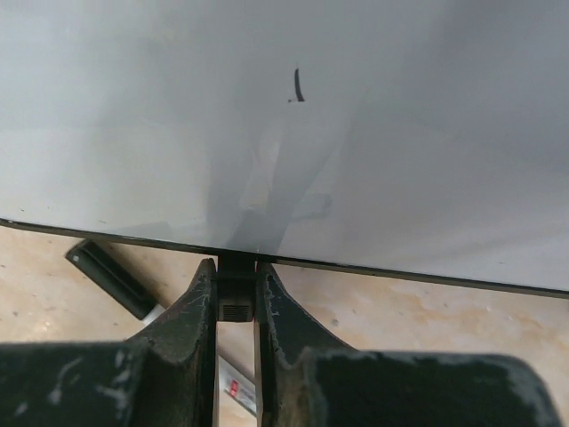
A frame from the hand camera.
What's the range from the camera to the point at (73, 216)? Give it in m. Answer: 0.130 metres.
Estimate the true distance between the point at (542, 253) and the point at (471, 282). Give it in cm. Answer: Best guess: 2.7 centimetres.
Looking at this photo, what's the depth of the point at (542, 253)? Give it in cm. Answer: Roughly 13.9 centimetres.
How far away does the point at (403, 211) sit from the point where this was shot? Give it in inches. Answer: The depth is 4.9 inches.
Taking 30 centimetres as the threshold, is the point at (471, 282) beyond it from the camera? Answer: No.
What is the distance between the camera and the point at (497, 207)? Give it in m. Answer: Maybe 0.122 metres.
